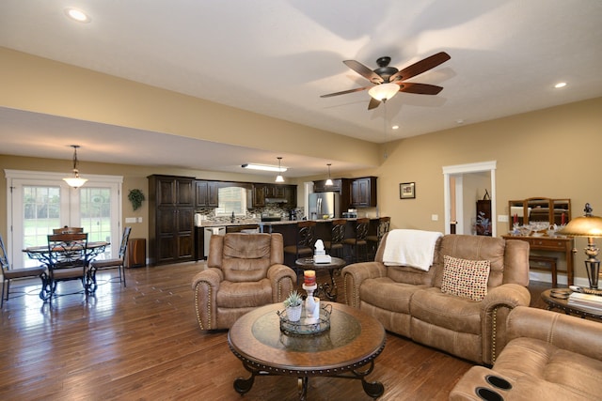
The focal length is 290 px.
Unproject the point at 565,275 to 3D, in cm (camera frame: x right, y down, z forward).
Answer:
(439, 125, 480)

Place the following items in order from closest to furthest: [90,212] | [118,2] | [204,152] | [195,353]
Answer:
[118,2], [195,353], [204,152], [90,212]

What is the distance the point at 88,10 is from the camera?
2.36 metres

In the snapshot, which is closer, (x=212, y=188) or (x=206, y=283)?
(x=206, y=283)

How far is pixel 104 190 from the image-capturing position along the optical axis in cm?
676

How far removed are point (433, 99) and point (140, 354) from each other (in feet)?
16.2

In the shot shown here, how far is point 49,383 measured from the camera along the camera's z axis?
2291 mm

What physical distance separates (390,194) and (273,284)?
4.82 meters

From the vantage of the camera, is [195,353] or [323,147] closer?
[195,353]

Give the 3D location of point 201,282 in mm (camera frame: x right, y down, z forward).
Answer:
(-1073, 885, 3135)

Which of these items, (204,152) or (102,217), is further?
(102,217)

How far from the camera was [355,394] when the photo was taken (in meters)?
2.10

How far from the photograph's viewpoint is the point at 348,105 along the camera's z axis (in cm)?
462

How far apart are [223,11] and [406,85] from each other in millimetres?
1917

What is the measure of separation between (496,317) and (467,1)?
2.55 metres

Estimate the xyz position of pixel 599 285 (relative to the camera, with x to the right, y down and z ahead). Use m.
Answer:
(4.48, 1.27, 4.35)

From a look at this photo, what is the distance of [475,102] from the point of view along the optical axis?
462cm

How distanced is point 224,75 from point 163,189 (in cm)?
438

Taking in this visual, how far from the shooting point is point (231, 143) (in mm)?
4652

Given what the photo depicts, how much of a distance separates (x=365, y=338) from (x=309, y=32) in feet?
8.59

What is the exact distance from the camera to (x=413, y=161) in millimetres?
6812

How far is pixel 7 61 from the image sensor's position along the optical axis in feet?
9.57

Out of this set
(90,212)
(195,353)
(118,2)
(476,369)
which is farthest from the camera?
(90,212)
